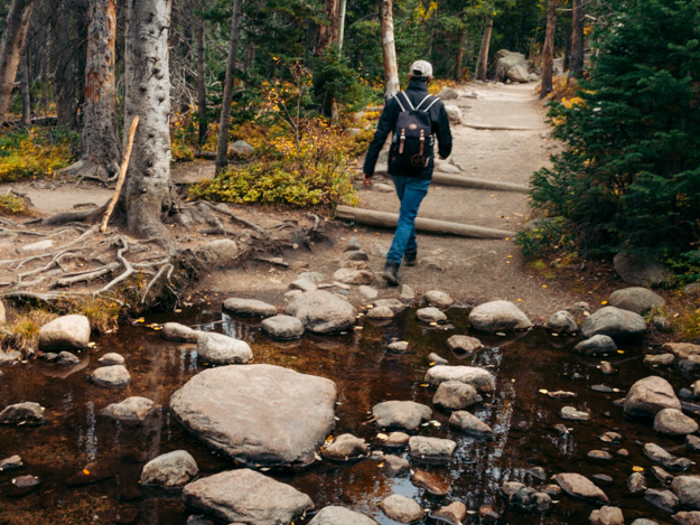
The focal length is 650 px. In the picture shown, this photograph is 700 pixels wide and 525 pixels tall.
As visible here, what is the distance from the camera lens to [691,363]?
22.6ft

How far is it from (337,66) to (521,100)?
668 inches

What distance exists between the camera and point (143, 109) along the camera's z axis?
346 inches

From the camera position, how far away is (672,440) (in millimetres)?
5410

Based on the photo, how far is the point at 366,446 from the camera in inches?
197

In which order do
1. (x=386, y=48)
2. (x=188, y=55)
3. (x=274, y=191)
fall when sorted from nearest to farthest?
(x=274, y=191)
(x=386, y=48)
(x=188, y=55)

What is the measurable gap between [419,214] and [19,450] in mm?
8403

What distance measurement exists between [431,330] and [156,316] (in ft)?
10.9

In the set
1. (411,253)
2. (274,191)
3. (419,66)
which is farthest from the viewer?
(274,191)

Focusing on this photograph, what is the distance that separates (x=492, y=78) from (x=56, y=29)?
31.7m

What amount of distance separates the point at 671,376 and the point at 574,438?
1979 mm

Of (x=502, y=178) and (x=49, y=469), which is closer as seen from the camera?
(x=49, y=469)

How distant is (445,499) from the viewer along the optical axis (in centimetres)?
440

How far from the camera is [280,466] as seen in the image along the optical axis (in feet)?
15.2

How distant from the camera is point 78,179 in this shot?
13.8 metres

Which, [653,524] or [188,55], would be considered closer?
[653,524]

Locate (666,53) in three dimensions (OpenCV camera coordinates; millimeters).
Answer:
(3875, -2563, 8273)

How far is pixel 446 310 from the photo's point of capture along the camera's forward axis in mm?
8535

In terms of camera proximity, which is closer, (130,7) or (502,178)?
(130,7)

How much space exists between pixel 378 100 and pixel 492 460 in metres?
13.1

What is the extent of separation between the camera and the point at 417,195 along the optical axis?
27.6ft

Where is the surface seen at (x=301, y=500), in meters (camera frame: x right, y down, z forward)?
(-0.31, 1.53, 4.15)

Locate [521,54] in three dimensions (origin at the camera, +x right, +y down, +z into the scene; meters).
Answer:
(11.36, -13.86, 44.52)
